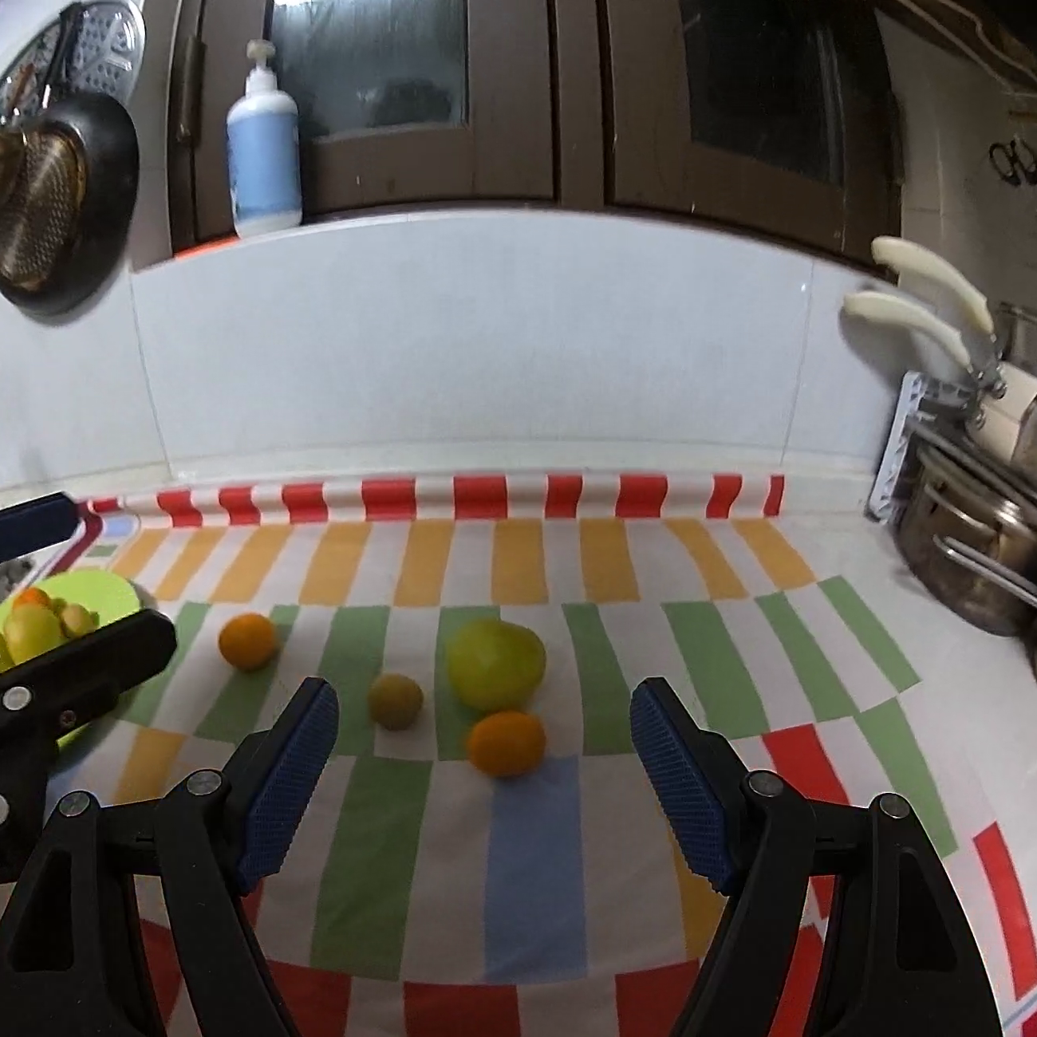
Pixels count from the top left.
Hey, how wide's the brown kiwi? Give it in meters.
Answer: 0.029 m
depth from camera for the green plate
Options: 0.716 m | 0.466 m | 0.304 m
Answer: 0.304 m
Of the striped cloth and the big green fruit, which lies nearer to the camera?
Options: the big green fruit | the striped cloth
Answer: the striped cloth
